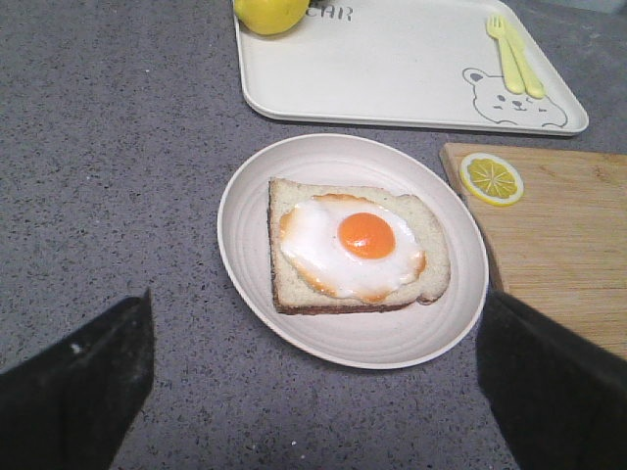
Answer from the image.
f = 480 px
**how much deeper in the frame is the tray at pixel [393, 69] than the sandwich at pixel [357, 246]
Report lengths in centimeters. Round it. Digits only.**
19

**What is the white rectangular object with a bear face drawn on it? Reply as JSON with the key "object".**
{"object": "tray"}

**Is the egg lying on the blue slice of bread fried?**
Yes, but the bread is beige, not blue.

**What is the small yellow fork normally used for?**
Picking up food to eat

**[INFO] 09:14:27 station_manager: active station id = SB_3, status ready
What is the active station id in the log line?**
SB_3

